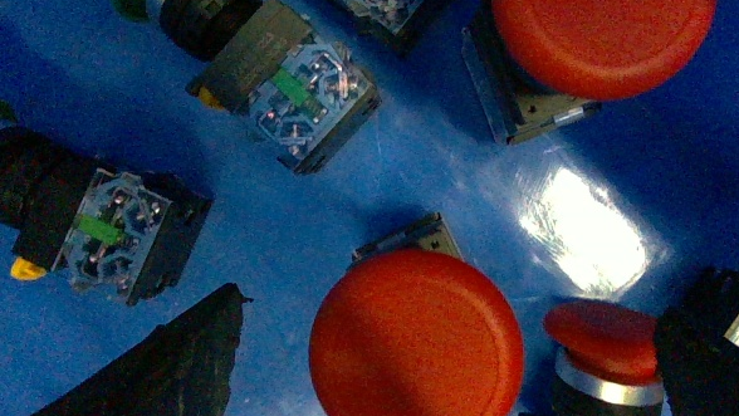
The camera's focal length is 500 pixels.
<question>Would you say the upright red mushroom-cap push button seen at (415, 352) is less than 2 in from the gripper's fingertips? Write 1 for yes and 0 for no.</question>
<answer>1</answer>
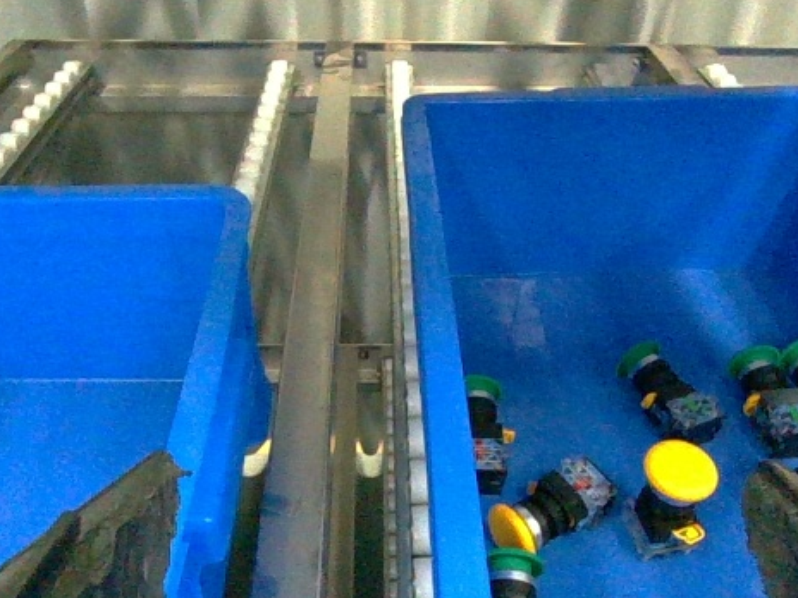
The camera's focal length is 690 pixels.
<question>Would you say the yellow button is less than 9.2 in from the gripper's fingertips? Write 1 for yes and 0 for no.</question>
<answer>0</answer>
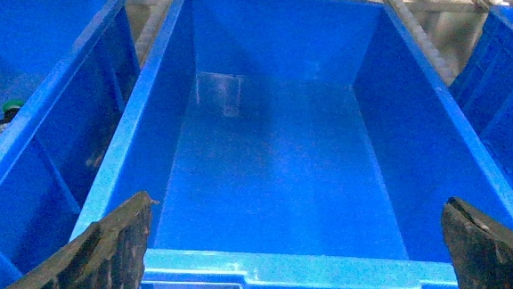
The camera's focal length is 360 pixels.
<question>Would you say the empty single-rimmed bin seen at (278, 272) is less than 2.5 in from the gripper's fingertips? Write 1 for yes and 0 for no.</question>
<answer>0</answer>
